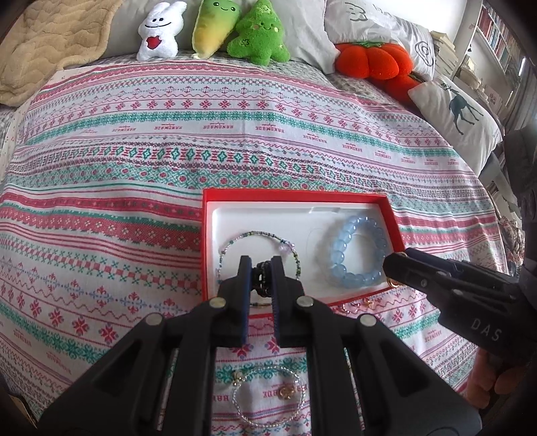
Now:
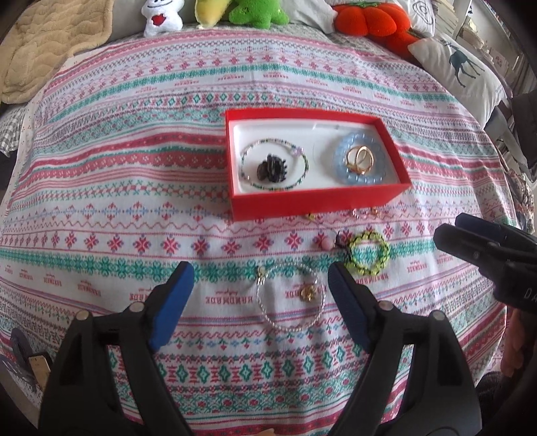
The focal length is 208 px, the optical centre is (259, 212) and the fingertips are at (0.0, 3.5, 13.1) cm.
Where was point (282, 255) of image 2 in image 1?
[261, 359]
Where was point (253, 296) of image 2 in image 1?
[228, 395]
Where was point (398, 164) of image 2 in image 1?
[398, 244]
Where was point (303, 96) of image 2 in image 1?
[299, 157]
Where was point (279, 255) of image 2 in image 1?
[258, 360]
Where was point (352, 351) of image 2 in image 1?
out of view
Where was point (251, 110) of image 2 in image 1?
[235, 190]
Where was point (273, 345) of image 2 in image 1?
out of view
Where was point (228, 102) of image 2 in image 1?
[210, 163]
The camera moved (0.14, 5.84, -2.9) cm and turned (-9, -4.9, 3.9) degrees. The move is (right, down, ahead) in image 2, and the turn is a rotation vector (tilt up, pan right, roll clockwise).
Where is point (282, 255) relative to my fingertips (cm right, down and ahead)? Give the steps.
Match in image 1: (261, 359)
Lens distortion: too large to triangulate
Depth ≈ 18.4 cm
Right of the camera = (x - centre x) · depth / focal length = (282 - 259) · 18.4 / 208 = 2.0 cm
Down from the camera = (y - centre y) · depth / focal length = (255 - 212) · 18.4 / 208 = 3.8 cm
Offset = (right, down, depth) - fingertips = (2.0, 3.8, 18.4) - (0.0, 3.5, 13.1) = (2.0, 0.3, 5.3) cm
Is that point where the fingertips would close? no
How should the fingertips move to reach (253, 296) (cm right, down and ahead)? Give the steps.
Match in image 1: (228, 395)
Lens distortion: too large to triangulate
Depth ≈ 16.9 cm
Right of the camera ≈ -0.6 cm
Down from the camera ≈ 7.3 cm
Offset = (right, down, depth) - fingertips = (-0.6, 7.3, 16.9) - (0.0, 3.5, 13.1) = (-0.6, 3.8, 3.8) cm
Is that point where the fingertips would close? no
